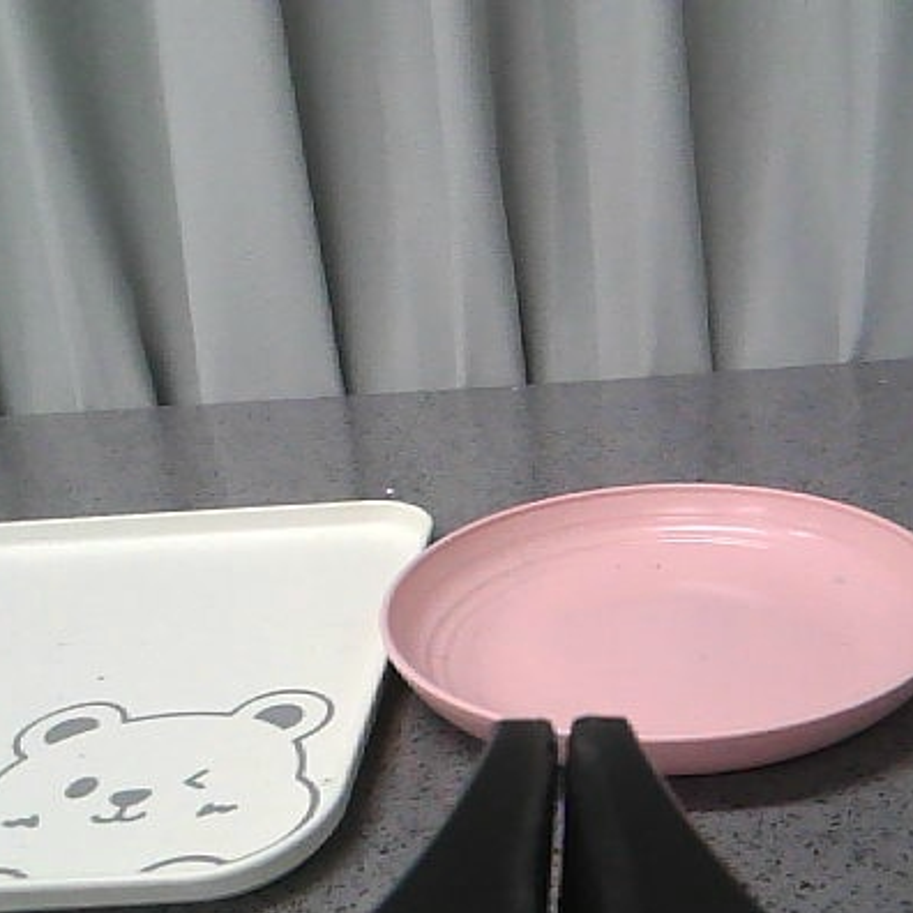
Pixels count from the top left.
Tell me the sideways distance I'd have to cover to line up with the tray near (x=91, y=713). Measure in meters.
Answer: left: 0.158 meters
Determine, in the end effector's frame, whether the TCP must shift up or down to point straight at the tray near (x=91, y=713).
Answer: down
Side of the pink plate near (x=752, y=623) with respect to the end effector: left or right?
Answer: right
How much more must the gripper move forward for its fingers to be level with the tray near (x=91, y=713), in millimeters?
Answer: about 243 millimeters
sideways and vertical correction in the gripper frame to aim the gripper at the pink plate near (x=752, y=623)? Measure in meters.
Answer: right: 0.072 meters, down: 0.113 meters
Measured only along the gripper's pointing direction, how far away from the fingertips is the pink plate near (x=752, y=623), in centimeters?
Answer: about 27.1 centimeters
